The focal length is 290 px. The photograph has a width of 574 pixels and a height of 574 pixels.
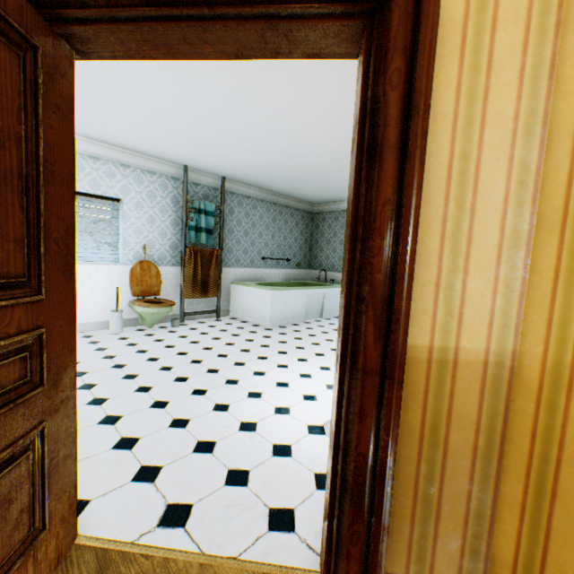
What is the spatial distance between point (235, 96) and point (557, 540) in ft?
13.2

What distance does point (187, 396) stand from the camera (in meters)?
2.90

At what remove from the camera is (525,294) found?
1057mm

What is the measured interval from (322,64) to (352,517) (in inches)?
128

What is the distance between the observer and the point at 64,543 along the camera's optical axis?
1.32 meters

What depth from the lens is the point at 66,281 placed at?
1.25 m

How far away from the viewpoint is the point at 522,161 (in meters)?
1.02

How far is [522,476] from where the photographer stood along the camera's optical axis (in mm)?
1075

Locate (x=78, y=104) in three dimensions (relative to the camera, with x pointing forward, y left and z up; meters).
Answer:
(3.57, 2.59, 2.27)

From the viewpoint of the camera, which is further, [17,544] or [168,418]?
[168,418]

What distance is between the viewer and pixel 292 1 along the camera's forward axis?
960 millimetres

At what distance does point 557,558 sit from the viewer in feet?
3.33

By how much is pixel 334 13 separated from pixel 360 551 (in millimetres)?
1934

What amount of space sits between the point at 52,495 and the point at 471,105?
2271mm

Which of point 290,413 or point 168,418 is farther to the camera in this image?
point 290,413

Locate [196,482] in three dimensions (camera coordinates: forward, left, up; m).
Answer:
(1.81, 0.57, -1.23)

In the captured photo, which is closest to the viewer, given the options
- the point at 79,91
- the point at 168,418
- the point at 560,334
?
the point at 560,334

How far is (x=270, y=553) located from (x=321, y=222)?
26.7 ft

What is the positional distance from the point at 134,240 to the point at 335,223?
5354mm

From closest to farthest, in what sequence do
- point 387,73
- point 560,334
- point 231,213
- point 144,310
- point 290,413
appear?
point 387,73
point 560,334
point 290,413
point 144,310
point 231,213

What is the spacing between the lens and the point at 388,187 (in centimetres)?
96

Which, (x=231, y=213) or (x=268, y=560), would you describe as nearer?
(x=268, y=560)

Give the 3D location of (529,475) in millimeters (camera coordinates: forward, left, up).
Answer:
(1061, -896, -698)
